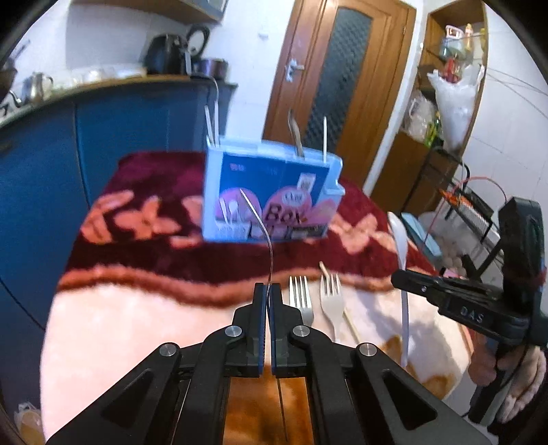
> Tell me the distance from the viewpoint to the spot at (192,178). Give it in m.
0.37 meters
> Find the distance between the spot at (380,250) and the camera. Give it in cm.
32 centimeters
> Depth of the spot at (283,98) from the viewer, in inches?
49 inches
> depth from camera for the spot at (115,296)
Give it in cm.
16 centimeters
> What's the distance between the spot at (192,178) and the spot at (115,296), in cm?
27 centimeters
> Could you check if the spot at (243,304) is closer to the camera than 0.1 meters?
no
